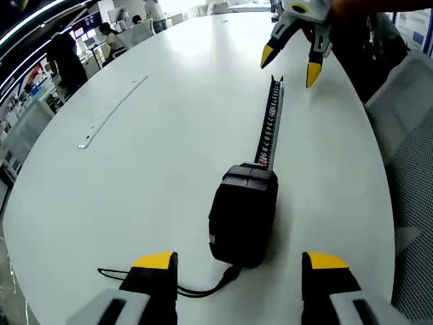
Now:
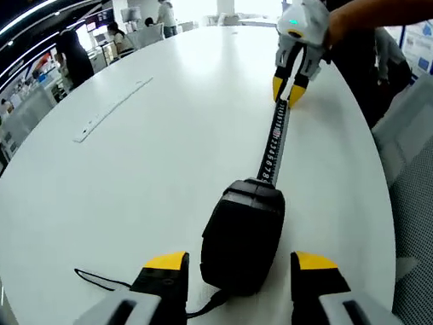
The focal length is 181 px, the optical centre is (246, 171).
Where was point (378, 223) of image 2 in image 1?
[375, 195]
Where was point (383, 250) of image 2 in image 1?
[381, 221]
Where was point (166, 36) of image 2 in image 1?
[156, 31]
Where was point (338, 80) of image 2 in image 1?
[331, 59]
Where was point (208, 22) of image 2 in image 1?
[197, 12]
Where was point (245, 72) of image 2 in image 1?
[238, 59]
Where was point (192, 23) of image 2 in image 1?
[181, 15]
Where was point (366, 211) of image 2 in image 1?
[362, 184]
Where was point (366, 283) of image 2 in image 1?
[365, 254]
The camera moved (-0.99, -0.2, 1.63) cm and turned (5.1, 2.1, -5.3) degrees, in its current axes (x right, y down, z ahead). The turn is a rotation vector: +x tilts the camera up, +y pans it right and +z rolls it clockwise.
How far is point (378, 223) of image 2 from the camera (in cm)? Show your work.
Same point in image 1: (375, 195)
Lens distortion: too large to triangulate
Depth ≈ 18.1 cm
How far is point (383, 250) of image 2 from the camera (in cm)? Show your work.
Same point in image 1: (381, 221)
Lens distortion: too large to triangulate
Depth ≈ 15.7 cm
